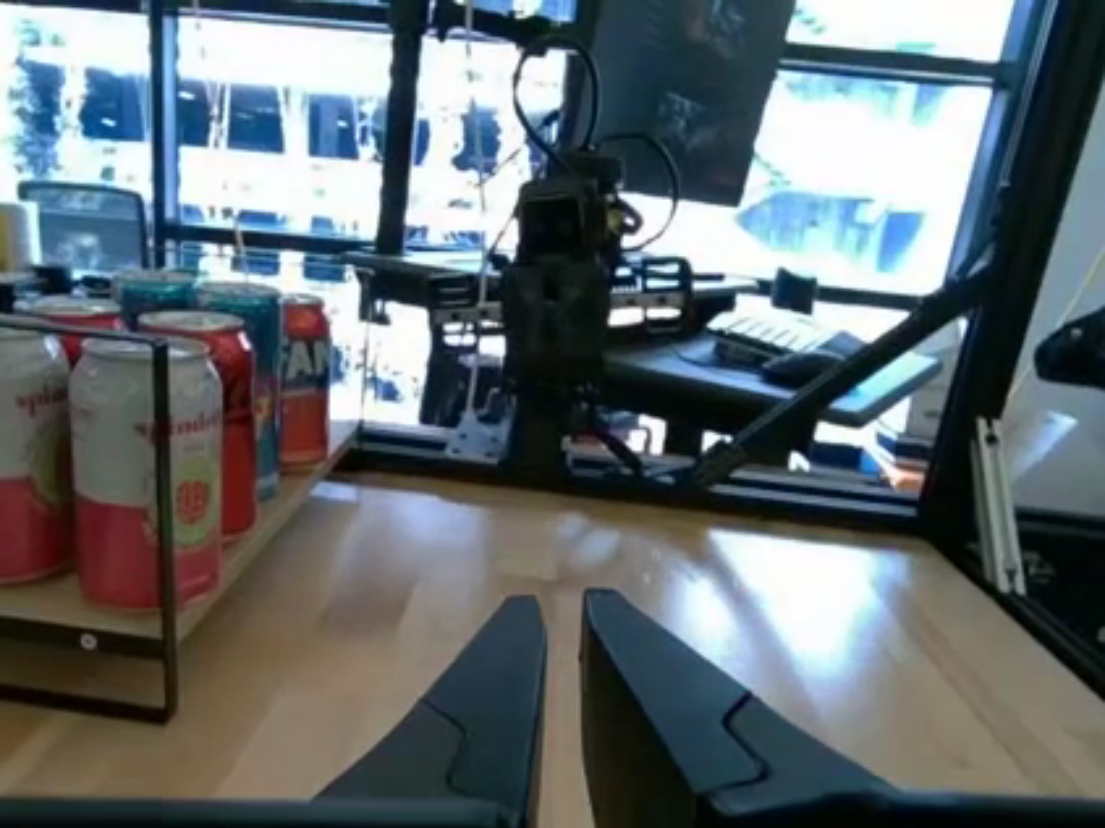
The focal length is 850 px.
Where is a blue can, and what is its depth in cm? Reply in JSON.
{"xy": [150, 289], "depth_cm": 46.5}
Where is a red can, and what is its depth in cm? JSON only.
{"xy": [307, 355], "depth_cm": 57.9}
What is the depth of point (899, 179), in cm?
332.6
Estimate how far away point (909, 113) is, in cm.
325.6
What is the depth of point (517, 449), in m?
0.763
